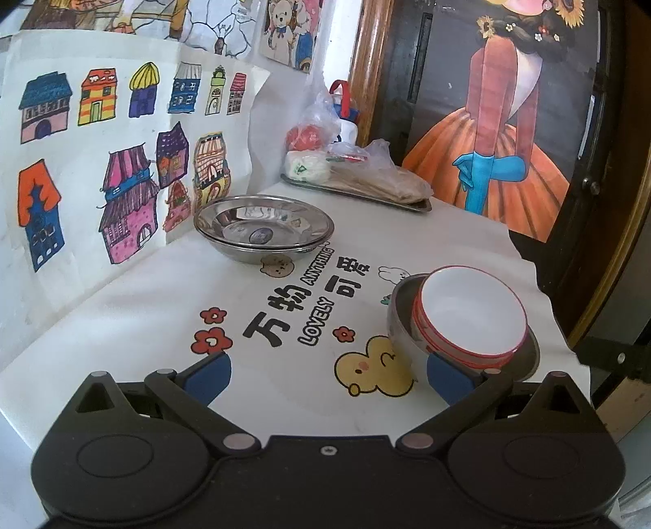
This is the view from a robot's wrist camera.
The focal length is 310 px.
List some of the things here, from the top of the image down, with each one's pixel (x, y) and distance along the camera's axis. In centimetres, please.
teddy bear picture: [290, 28], 40.7 cm
clear plastic bag: [319, 126], 56.6 cm
woman in orange dress poster: [483, 157], 83.5 cm
clear plastic bag: [371, 170], 55.7 cm
metal tray: [424, 206], 58.1 cm
stainless steel bowl: [255, 222], 38.4 cm
teddy bear picture: [281, 266], 32.5 cm
white bowl with red rim: [468, 315], 20.8 cm

